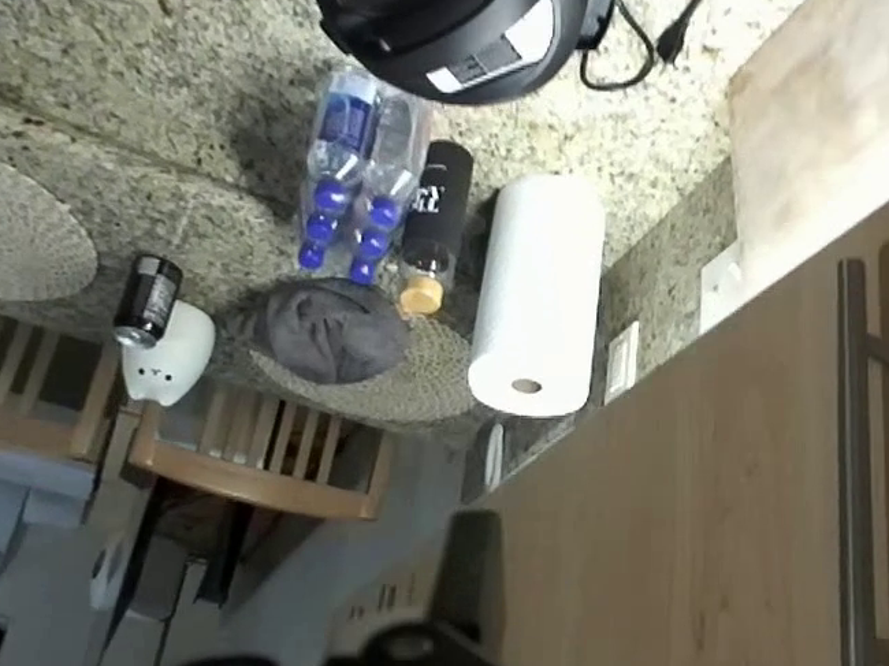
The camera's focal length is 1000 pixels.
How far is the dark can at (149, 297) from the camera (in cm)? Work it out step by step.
Actual span ≈ 12.9 cm
Edges: (133, 346), (162, 259)
Apparent span = √((162 − 133)² + (346 − 259)²) = 92 px
Depth = focal length × actual span ÷ apparent span = 1000 × 12.9 ÷ 92 = 140.2 cm
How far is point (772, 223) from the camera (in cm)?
102.4
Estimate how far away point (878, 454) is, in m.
0.412
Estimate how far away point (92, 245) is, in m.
1.361
